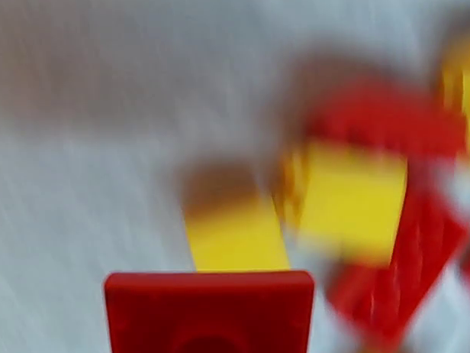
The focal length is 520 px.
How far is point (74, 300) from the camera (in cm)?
20.2
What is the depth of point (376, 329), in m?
0.185
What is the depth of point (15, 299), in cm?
20.1
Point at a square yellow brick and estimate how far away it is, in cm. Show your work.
Location: (236, 235)
Opposite edges: (191, 249), (280, 229)
Size in pixels = sqrt((280 - 191)^2 + (249 - 229)^2) = 91 px
True size: about 3.1 cm
Distance from the camera = focal length * true size / size in pixels = 520 * 3.1 / 91 = 17.7 cm
